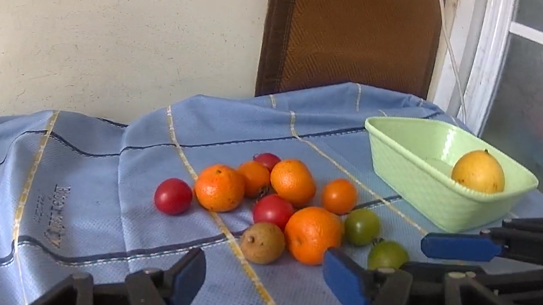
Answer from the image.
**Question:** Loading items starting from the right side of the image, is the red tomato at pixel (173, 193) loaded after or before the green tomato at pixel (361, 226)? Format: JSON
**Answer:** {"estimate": "after"}

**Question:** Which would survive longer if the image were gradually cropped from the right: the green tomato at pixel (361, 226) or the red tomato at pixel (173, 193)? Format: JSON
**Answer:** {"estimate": "the red tomato"}

